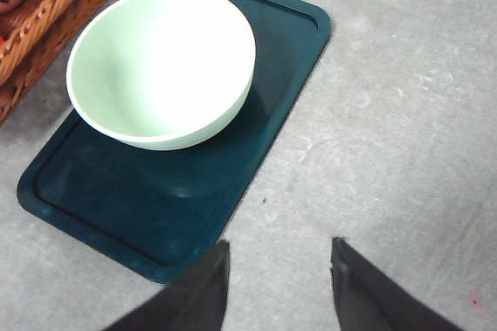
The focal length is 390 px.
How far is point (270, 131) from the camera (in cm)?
31.6
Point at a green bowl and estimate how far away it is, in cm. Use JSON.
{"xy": [160, 71], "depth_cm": 33.2}
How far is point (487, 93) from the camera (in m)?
0.324
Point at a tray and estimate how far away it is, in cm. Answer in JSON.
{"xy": [152, 210], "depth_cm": 29.8}
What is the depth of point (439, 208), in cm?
28.9
